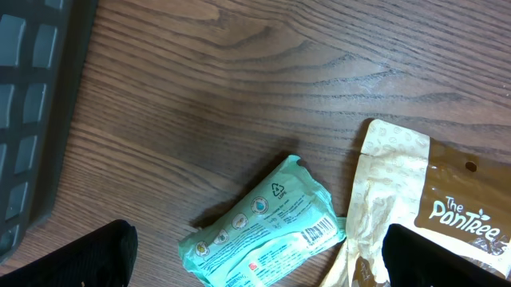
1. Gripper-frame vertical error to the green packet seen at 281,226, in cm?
For the arm to point straight at the green packet seen at 281,226, its up/down shift in the gripper frame is 6.9 cm down.
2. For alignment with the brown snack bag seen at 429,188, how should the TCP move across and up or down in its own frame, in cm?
Aligning the claw with the brown snack bag seen at 429,188 in gripper coordinates takes 11.7 cm right and 3.0 cm down.
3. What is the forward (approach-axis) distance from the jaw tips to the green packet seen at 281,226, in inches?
Along the gripper's pointing direction, the green packet seen at 281,226 lies ahead of the fingertips by 3.0 in.
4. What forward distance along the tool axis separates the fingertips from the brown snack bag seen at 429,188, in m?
The approach-axis offset between the TCP and the brown snack bag seen at 429,188 is 0.071 m.
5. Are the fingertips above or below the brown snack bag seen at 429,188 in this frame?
The fingertips appear below the brown snack bag seen at 429,188 in the frame.
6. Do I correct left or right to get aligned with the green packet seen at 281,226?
Horizontally, the green packet seen at 281,226 is offset from the gripper to the right.
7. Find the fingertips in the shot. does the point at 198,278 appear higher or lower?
The point at 198,278 is lower in the shot.
